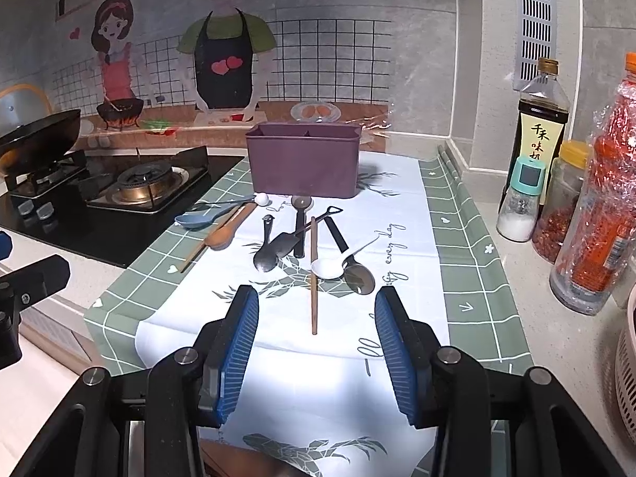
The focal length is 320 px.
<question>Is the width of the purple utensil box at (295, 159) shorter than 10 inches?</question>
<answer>Yes</answer>
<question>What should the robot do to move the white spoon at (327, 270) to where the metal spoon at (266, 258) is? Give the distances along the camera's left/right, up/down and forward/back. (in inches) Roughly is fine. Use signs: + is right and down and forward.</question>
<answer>-3, +0, +1</answer>
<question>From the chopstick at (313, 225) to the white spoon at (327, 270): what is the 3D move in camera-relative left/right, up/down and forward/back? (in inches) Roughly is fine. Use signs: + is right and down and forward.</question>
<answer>+1, +2, -3</answer>
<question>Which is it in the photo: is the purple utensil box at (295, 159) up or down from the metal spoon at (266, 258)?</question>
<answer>up</answer>
